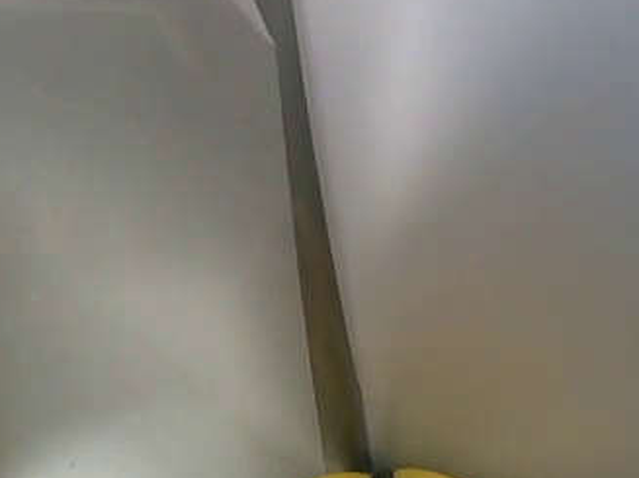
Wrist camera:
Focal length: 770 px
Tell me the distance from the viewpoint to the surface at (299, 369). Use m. 0.096 metres
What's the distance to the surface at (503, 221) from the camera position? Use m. 0.082 metres
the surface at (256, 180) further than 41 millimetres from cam Yes
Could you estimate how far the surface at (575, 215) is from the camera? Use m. 0.079 metres
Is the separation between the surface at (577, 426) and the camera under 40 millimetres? No
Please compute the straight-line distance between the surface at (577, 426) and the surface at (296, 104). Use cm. 4.9 centimetres
